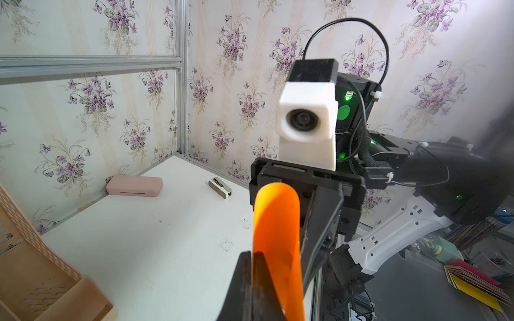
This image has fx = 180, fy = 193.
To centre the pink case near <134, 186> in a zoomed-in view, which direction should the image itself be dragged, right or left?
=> Right.
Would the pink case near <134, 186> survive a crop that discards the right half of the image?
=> Yes.
